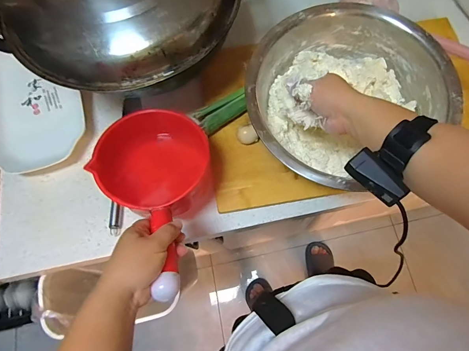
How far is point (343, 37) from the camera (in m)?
0.50
